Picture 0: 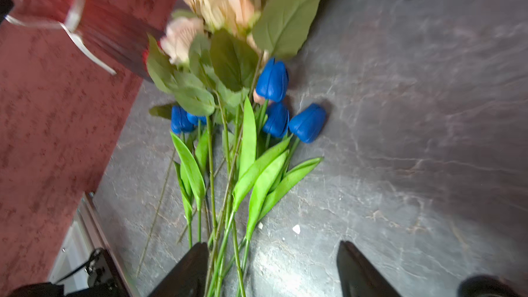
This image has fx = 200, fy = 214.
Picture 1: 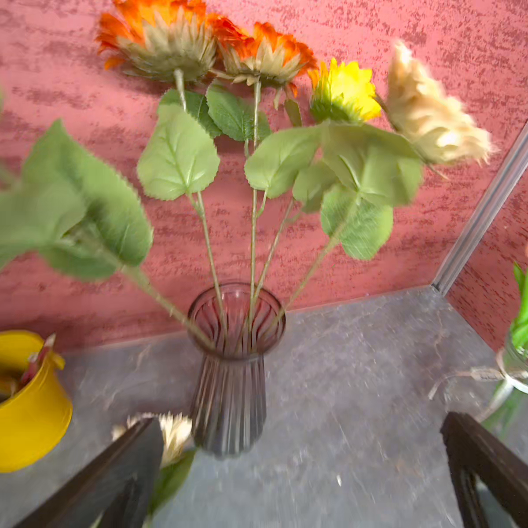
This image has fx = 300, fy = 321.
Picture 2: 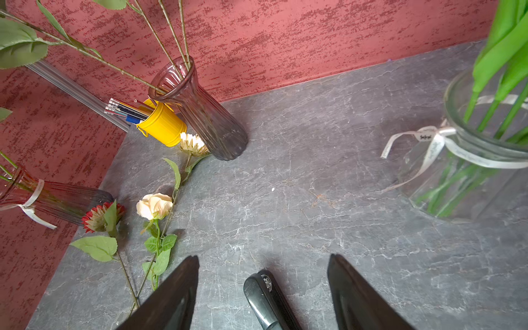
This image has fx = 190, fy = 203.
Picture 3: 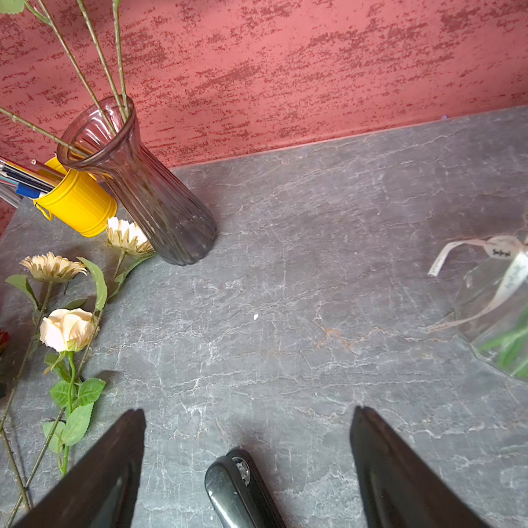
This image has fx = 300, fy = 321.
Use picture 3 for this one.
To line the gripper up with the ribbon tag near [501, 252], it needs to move 0.189 m to the right.
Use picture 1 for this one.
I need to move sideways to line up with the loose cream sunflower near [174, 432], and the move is 0.152 m to the left.
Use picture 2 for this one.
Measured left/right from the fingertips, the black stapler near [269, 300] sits 0.010 m to the right.
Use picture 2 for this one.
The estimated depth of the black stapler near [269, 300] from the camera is 0.255 m.
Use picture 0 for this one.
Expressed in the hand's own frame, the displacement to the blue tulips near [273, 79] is 0.003 m to the right, 0.049 m up and 0.151 m forward.
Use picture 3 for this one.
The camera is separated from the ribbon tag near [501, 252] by 0.219 m.
